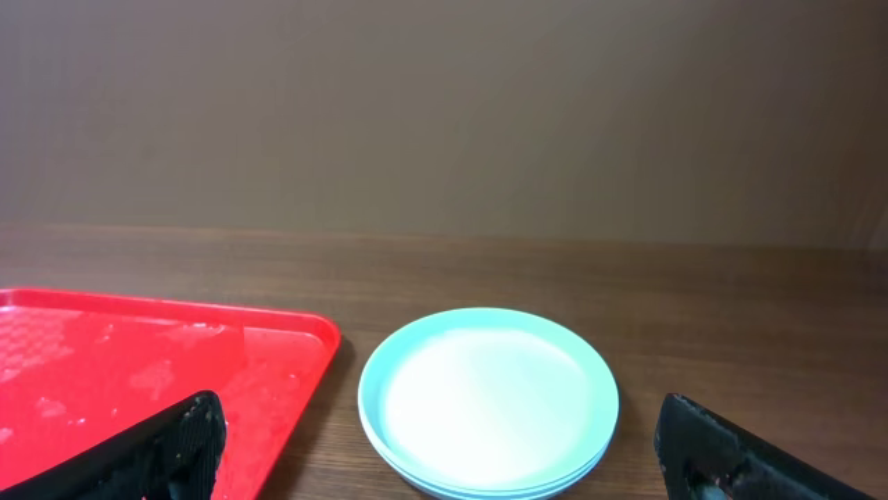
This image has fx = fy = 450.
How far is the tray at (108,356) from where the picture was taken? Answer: About 391 mm from the camera.
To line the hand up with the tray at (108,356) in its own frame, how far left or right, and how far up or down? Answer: Move 292 mm left and 177 mm down.
